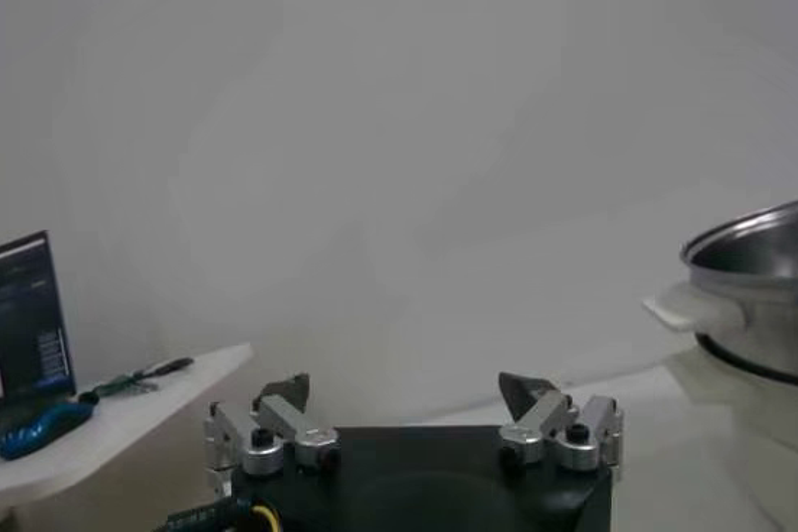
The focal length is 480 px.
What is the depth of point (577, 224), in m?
0.684
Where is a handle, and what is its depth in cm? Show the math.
Location: (691, 311)
Edge pixels: (642, 304), (742, 310)
Apparent size = √((742 - 642)² + (310 - 304)²) = 100 px
True size ≈ 7.5 cm
Distance = focal length · true size / apparent size = 480 · 7.5 / 100 = 36.0 cm
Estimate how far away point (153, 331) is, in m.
0.845
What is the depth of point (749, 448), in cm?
37.1
